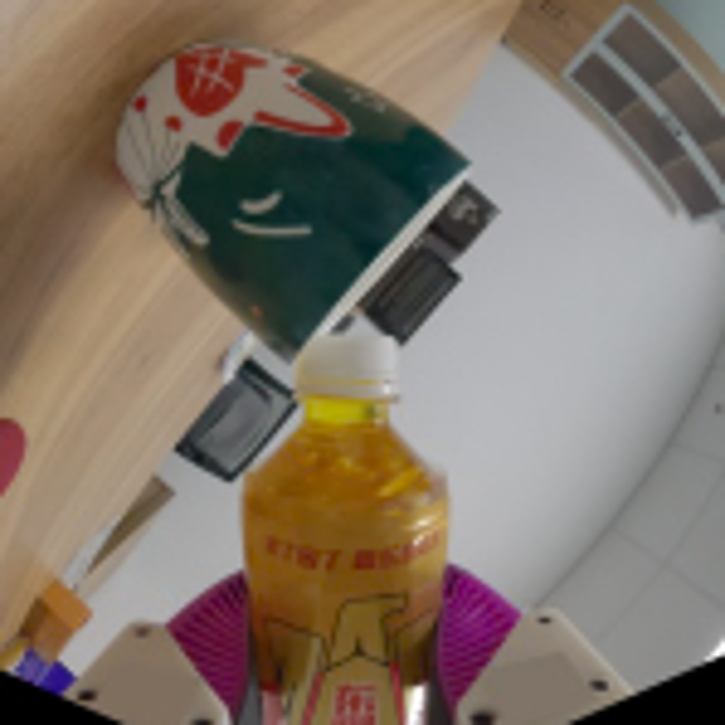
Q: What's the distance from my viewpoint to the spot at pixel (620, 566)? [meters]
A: 1.622 meters
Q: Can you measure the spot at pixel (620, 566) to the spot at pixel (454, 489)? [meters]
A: 0.981 meters
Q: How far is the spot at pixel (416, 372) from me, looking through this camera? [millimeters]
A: 1807 millimeters
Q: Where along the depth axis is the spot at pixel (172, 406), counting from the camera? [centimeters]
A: 48.6 centimeters
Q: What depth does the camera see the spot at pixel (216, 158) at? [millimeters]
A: 94 millimeters
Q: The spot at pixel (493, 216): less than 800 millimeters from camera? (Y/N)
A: Y
